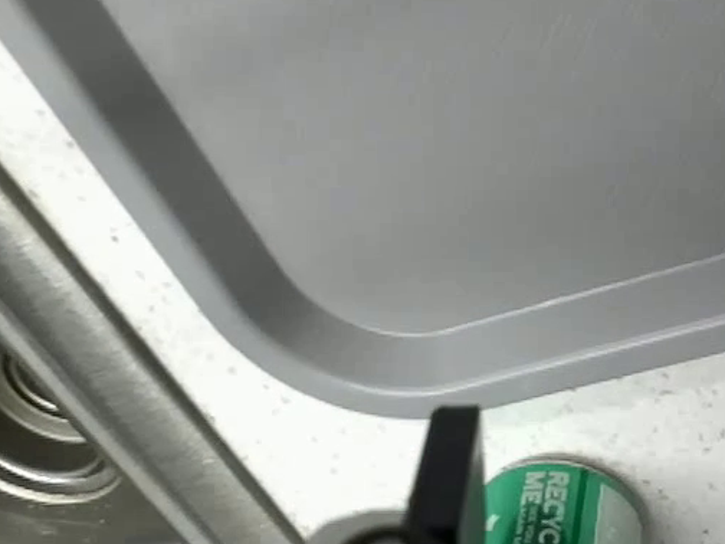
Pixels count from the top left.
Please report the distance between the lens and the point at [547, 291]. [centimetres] The point at [547, 291] sits about 29 centimetres away.
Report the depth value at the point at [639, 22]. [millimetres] Estimated at 238 millimetres.
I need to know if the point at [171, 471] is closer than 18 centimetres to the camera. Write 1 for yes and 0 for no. 0
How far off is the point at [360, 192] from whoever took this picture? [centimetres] 29 centimetres, roughly.
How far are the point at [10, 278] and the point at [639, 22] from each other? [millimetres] Straight line: 205 millimetres.
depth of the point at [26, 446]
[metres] Looks like 0.63 metres.
